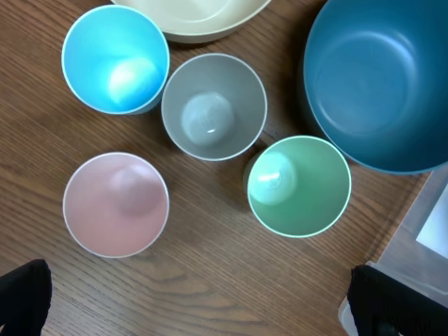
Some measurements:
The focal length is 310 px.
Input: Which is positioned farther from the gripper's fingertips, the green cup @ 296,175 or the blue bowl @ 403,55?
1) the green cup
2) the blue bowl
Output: 2) the blue bowl
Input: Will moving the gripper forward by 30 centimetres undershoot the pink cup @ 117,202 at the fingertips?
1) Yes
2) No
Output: 2) No
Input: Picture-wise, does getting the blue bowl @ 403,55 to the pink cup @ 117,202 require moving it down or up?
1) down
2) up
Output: 1) down
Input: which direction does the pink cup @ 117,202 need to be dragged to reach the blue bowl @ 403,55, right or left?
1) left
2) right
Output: 2) right
